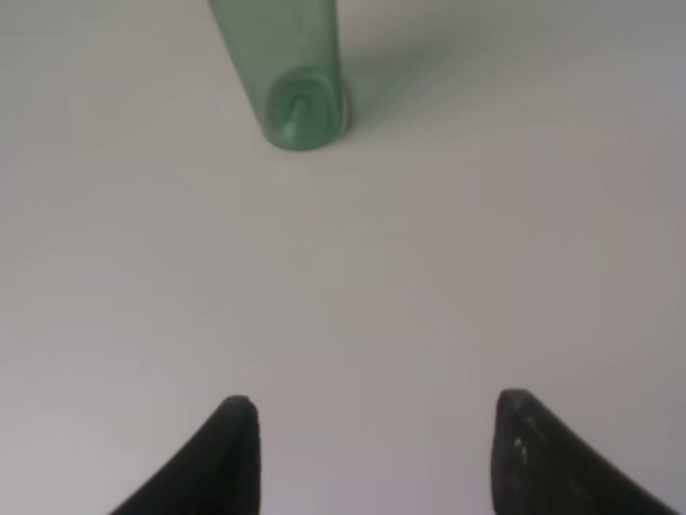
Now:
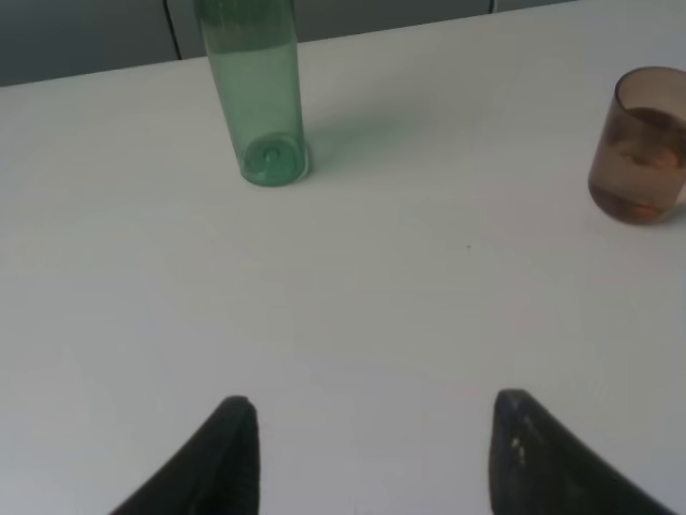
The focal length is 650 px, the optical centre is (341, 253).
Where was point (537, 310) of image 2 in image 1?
[666, 349]
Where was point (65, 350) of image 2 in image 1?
[99, 423]
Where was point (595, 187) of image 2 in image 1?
out of view
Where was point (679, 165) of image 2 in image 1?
out of view
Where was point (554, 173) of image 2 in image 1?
[685, 132]
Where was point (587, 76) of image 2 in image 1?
out of view
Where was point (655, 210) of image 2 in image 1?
out of view
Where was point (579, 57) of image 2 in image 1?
out of view
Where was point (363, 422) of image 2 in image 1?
out of view
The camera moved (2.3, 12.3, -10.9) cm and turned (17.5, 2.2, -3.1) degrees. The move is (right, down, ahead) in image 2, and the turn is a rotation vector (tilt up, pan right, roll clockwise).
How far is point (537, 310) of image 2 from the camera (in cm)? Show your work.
In image 1: (666, 349)
Lens distortion: small
Corrected for the turn = (666, 349) rotated by (-17.5, -2.2, 3.1) degrees = (655, 584)
Disparity in y = 584 − 310 = 274 px
Pixels from centre = 584 − 253 = 331 px
Depth = (focal length × move down − pixels from centre × move ahead) ÷ disparity = (650 × 12.3 − 331 × (-10.9)) ÷ 274 = (7995 − (-3607.9)) ÷ 274 = 11602.9 ÷ 274 = 42.3 cm
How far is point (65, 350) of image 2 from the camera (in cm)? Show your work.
In image 1: (99, 423)
Lens distortion: small
Corrected for the turn = (99, 423) rotated by (-17.5, -2.2, 3.1) degrees = (17, 650)
Disparity in y = 650 − 350 = 300 px
Pixels from centre = 650 − 253 = 397 px
Depth = (focal length × move down − pixels from centre × move ahead) ÷ disparity = (650 × 12.3 − 397 × (-10.9)) ÷ 300 = (7995 − (-4327.3)) ÷ 300 = 12322.3 ÷ 300 = 41.1 cm
